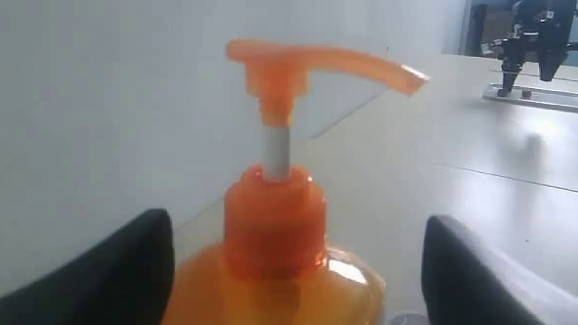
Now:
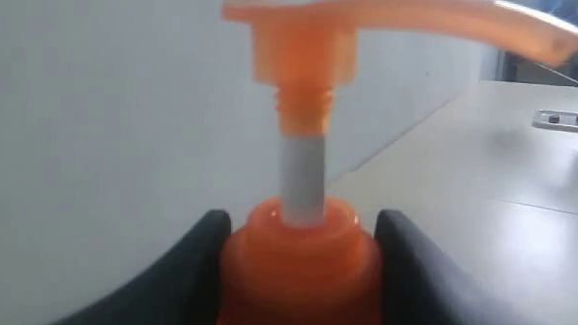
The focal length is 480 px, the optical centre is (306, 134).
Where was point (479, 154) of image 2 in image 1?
[436, 125]
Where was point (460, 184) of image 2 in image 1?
[416, 153]
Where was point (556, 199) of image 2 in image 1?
[499, 165]
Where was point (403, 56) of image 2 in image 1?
[367, 34]
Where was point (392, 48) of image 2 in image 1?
[357, 27]
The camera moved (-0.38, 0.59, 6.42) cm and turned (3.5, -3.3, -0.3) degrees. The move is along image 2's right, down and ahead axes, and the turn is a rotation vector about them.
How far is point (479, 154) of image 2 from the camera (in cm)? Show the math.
Match in image 1: (436, 125)
Lens distortion: small
Corrected for the turn = (436, 125) rotated by (-3.5, 3.3, 0.3) degrees = (466, 155)
Shift in x = 466 - 479 = -13 px
Pixels from centre = 466 - 306 = 160 px
Depth = (focal length * move right - pixels from centre * move ahead) / shift = (480 * (-0.38) - 160 * 6.42) / (-13) = (-182.4 - 1027.2) / (-13) = -1209.6 / (-13) = 93.0 cm
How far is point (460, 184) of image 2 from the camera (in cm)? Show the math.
Match in image 1: (416, 153)
Lens distortion: small
Corrected for the turn = (416, 153) rotated by (-3.5, 3.3, 0.3) degrees = (446, 184)
Shift in x = 446 - 460 = -14 px
Pixels from centre = 446 - 306 = 140 px
Depth = (focal length * move right - pixels from centre * move ahead) / shift = (480 * (-0.38) - 140 * 6.42) / (-14) = (-182.4 - 898.8) / (-14) = -1081.2 / (-14) = 77.2 cm
